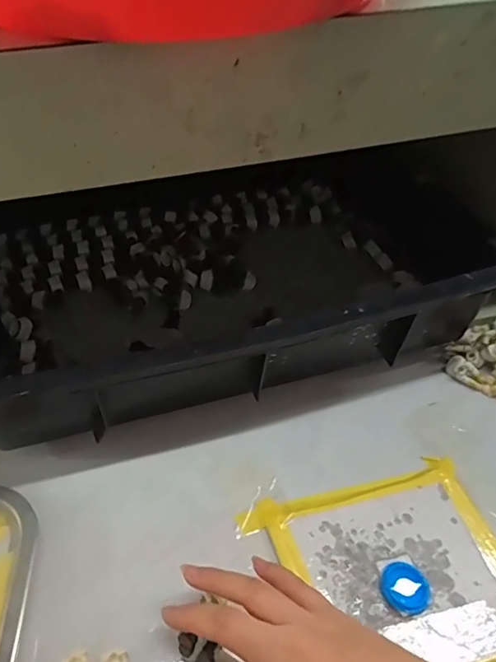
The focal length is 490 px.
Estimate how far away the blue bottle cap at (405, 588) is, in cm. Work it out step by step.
Edge pixels: (405, 561), (405, 616)
Real size ≈ 3.5 cm
Size in the image = 616 − 561 = 55 px
Depth = focal length × real size / size in the image = 490 × 3.5 / 55 = 31.2 cm
